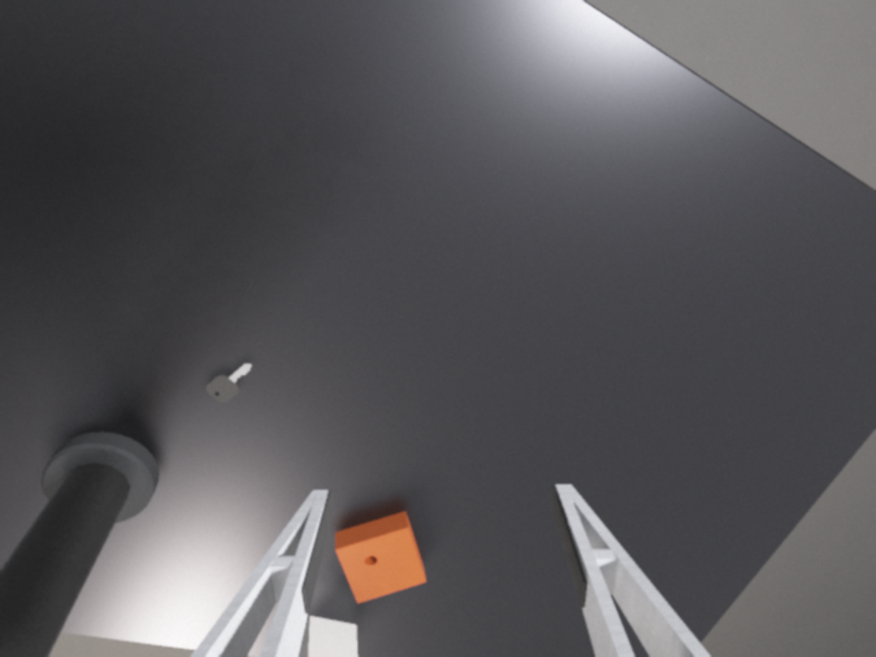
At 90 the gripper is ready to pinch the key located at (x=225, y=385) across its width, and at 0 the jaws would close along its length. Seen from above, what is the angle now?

37°

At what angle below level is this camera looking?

64°

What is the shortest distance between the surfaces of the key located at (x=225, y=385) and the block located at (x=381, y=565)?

19.2 cm

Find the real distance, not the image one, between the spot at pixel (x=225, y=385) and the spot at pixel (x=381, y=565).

25.7 cm

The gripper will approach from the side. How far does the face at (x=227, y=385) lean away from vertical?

88°

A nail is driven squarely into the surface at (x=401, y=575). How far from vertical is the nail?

0°

